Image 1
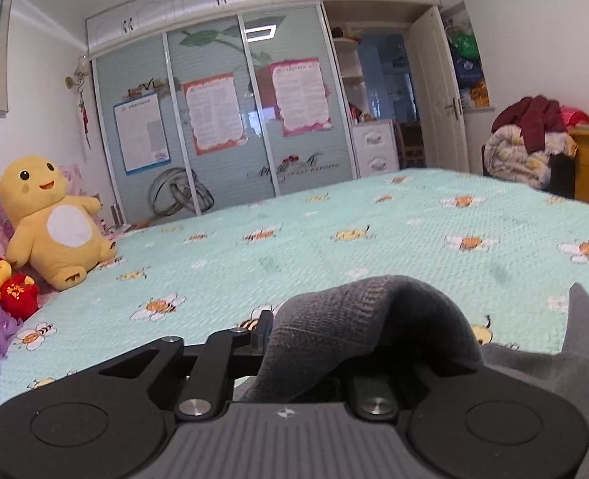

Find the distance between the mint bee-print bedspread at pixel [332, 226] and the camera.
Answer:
Measured from the camera, the mint bee-print bedspread at pixel [332, 226] is 1.03 meters away.
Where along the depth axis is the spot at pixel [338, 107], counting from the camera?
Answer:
Looking through the camera, the spot at pixel [338, 107] is about 2.39 meters away.
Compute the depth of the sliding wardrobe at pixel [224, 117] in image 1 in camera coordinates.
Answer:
The sliding wardrobe at pixel [224, 117] in image 1 lies at roughly 2.31 meters from the camera.
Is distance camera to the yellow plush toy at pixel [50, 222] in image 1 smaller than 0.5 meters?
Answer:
no
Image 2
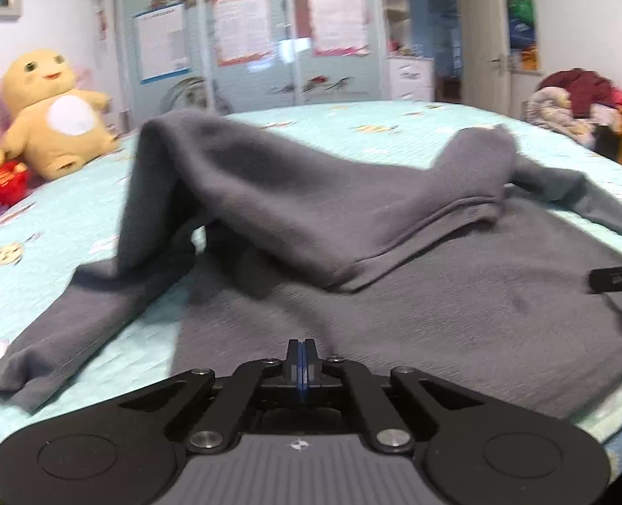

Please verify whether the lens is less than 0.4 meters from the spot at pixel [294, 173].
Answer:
yes
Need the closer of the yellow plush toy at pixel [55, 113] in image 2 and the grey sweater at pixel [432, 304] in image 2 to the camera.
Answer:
In the comparison between the yellow plush toy at pixel [55, 113] in image 2 and the grey sweater at pixel [432, 304] in image 2, the closer to the camera is the grey sweater.
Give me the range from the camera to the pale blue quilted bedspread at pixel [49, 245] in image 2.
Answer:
The pale blue quilted bedspread at pixel [49, 245] in image 2 lies at roughly 0.34 meters from the camera.
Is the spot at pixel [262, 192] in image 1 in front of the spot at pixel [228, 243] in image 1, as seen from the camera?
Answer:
no
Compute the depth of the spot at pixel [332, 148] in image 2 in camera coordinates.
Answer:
Along the camera's viewing axis, the spot at pixel [332, 148] in image 2 is 0.61 meters out.
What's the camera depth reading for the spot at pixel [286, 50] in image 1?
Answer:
The z-distance from the camera to the spot at pixel [286, 50] in image 1 is 2.20 meters.
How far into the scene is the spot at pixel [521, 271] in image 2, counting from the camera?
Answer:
Relative to the camera, the spot at pixel [521, 271] in image 2 sits at a depth of 0.20 meters.
